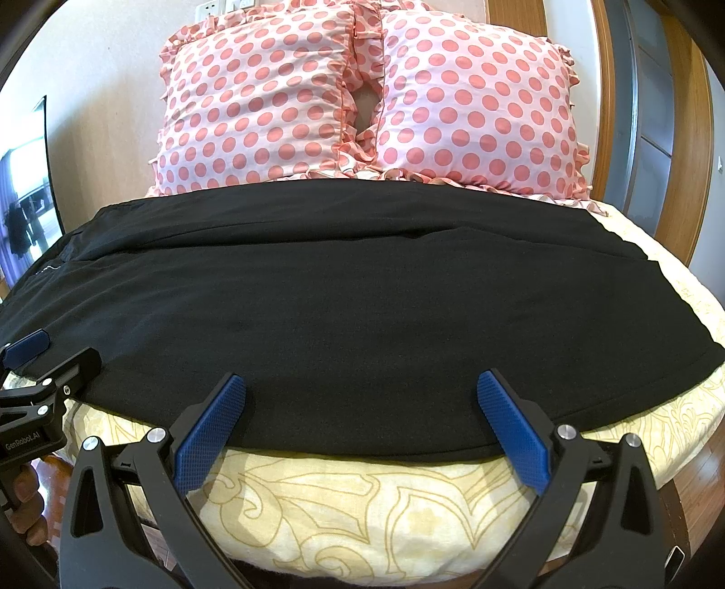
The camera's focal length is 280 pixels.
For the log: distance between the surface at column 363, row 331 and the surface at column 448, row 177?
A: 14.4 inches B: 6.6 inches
A
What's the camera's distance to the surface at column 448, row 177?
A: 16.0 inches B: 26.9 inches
A
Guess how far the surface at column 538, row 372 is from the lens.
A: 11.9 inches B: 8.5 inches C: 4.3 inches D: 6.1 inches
C
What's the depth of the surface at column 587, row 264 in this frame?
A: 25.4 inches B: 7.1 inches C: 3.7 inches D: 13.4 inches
B
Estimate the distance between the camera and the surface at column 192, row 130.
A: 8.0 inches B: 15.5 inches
B
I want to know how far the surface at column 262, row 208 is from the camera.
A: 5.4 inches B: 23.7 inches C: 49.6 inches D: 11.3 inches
D
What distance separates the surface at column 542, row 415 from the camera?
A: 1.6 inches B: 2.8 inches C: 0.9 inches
B
